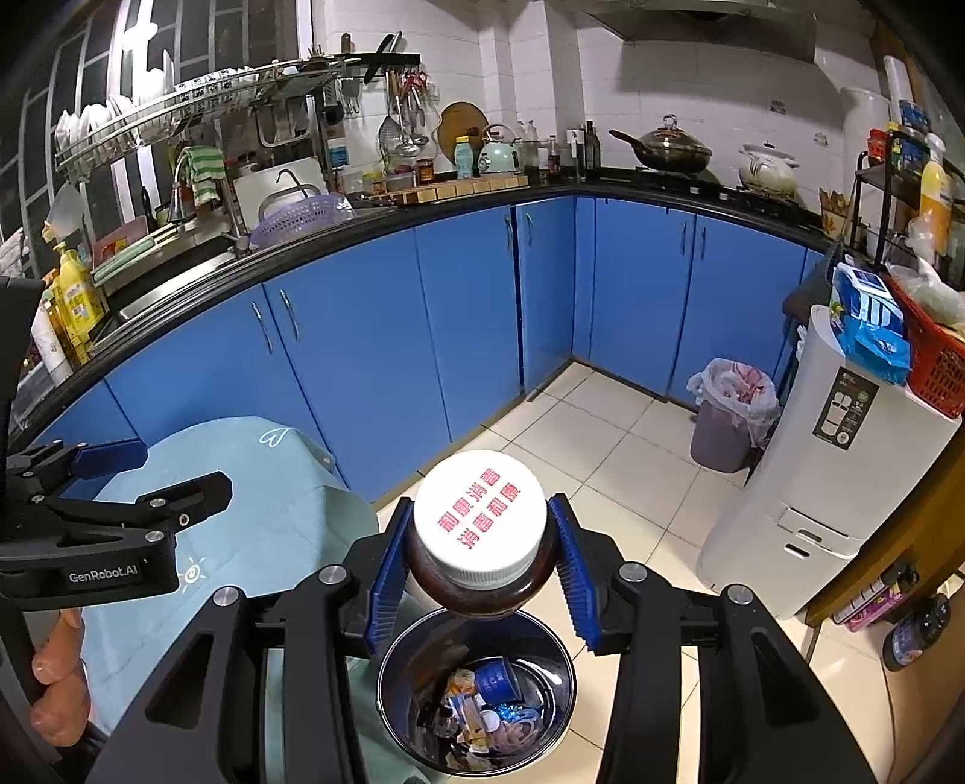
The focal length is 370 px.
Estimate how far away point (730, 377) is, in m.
0.973
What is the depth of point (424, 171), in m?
1.204
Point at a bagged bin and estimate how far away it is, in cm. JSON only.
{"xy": [739, 404], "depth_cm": 89.1}
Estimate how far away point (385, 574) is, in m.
0.079
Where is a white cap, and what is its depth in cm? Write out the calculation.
Location: (480, 505)
Endpoints: (430, 555), (536, 479)
Size in pixels = sqrt((536 - 430)**2 + (555 - 479)**2) = 130 px
Real size ~ 2.8 cm
Depth = focal length * real size / size in pixels = 370 * 2.8 / 130 = 8.0 cm
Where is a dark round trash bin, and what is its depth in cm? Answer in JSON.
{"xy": [444, 641], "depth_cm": 44.3}
